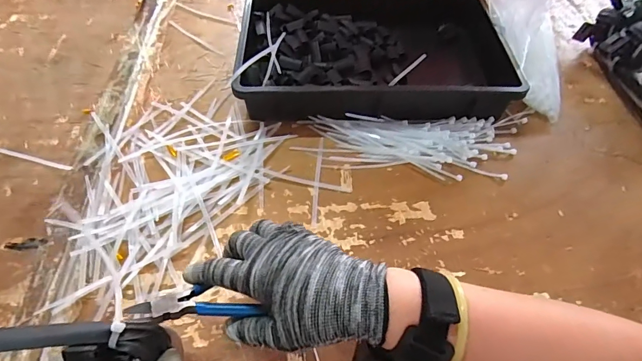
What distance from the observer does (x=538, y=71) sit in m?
0.544

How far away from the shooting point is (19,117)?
52.7 centimetres

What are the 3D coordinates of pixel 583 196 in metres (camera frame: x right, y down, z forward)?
(0.308, 0.020, 0.467)

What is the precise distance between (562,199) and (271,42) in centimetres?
43.0

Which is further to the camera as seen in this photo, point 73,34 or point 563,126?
point 73,34

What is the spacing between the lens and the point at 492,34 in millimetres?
565

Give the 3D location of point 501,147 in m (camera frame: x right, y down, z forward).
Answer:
(0.231, -0.041, 0.512)

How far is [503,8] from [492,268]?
0.388 m

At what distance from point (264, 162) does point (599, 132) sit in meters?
0.451

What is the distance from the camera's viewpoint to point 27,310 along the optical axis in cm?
36.8

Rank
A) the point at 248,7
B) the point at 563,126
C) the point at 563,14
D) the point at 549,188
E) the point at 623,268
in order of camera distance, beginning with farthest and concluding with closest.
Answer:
the point at 563,14 → the point at 248,7 → the point at 563,126 → the point at 549,188 → the point at 623,268

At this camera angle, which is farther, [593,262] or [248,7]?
[248,7]

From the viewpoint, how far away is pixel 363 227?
44.3cm

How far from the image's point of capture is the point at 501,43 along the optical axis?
1.806 feet

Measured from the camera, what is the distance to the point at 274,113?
1.747ft

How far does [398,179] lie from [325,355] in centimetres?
22.2

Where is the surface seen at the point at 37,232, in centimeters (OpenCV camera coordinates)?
(-29.9, 5.5, 42.0)

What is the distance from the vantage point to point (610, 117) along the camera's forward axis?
55.8cm

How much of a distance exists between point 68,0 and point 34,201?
448 millimetres

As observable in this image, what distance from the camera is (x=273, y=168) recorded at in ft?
1.593

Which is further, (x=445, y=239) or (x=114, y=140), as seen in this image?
(x=114, y=140)

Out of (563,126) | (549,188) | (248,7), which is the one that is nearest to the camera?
(549,188)

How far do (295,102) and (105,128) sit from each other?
0.242 m
